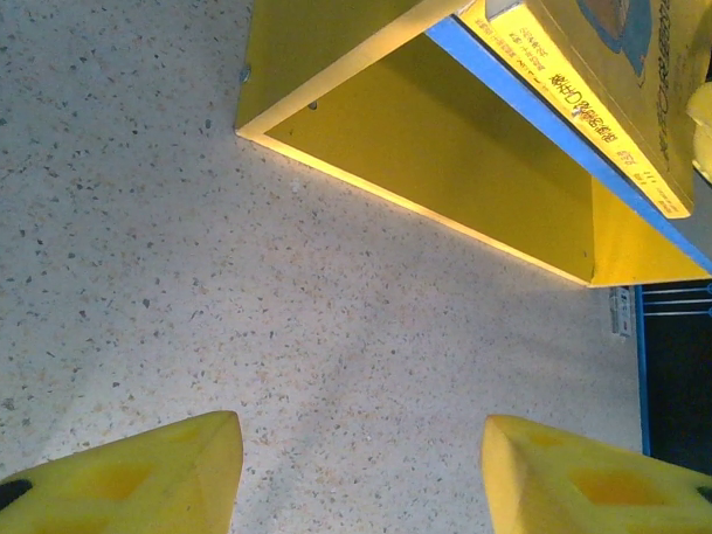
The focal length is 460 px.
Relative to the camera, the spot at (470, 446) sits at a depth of 15.0 in.
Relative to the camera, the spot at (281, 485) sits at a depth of 10.1 in.
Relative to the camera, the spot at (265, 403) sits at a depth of 10.2 in.
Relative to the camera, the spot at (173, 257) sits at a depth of 9.1 in.
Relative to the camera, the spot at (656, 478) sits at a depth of 2.5 in.
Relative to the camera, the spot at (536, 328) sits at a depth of 19.0 in.
